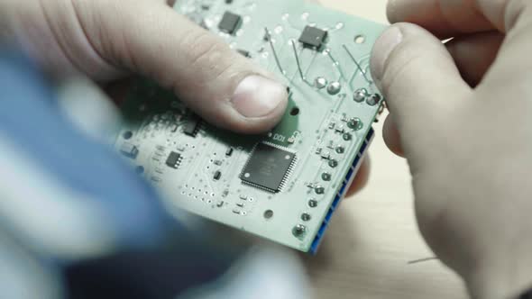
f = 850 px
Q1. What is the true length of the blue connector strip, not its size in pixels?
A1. The length of the blue connector strip is about 1.4 inches.

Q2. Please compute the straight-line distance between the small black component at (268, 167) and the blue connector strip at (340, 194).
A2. The direct distance between the small black component at (268, 167) and the blue connector strip at (340, 194) works out to 0.8 inches.

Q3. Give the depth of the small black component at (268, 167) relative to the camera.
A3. The camera is separated from the small black component at (268, 167) by 8.9 inches.

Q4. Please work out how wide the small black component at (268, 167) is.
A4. Edge to edge, the small black component at (268, 167) spans 0.5 inches.

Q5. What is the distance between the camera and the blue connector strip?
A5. Relative to the camera, the blue connector strip sits at a depth of 8.9 inches.

